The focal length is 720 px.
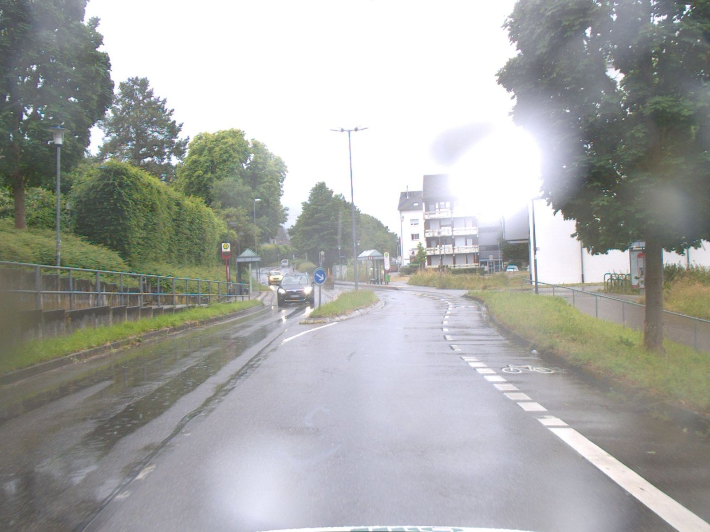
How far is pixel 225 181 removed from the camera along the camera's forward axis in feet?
236

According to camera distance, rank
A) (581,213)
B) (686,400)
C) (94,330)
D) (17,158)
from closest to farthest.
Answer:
(686,400) < (581,213) < (94,330) < (17,158)

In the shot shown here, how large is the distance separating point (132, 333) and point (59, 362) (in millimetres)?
4618

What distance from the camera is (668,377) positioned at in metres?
8.87

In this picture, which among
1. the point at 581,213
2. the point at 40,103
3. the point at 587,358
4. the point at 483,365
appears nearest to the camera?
the point at 587,358

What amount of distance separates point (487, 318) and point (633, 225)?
9.76m

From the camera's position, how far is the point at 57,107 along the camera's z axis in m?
22.6

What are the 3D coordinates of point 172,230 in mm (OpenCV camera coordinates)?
(-9613, -1779, 37935)

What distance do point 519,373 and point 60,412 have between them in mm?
6490

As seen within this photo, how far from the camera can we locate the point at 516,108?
43.1ft

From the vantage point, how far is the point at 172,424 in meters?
7.44

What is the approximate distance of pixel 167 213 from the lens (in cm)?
3712

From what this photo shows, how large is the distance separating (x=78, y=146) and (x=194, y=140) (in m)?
55.0

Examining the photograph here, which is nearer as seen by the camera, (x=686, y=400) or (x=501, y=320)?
(x=686, y=400)

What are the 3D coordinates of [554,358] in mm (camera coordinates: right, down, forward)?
(3459, 1526, 12361)

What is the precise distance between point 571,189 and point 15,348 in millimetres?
10518

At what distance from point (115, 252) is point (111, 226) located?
40.8 inches

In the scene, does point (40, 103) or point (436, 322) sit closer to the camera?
point (436, 322)

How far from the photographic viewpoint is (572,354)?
1162cm

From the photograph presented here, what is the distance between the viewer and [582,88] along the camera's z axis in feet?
38.8

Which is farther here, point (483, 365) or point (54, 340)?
point (54, 340)

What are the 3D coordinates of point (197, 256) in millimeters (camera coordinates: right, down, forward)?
(-9994, -583, 45736)

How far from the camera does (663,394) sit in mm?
8297
